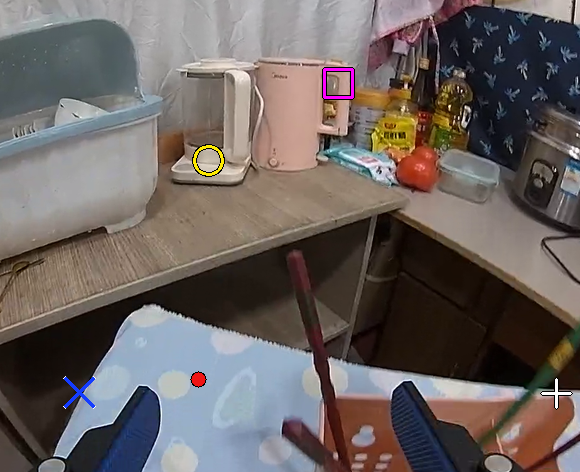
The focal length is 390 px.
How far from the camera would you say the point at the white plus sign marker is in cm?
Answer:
roughly 21.1 centimeters
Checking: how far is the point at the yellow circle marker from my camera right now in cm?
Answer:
roughly 72.5 centimeters
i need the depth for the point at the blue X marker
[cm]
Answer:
roughly 65.6 centimeters
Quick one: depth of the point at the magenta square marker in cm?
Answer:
roughly 74.4 centimeters
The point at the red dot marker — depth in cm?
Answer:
roughly 37.4 centimeters
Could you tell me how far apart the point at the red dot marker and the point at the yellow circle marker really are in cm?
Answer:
roughly 46.2 centimeters
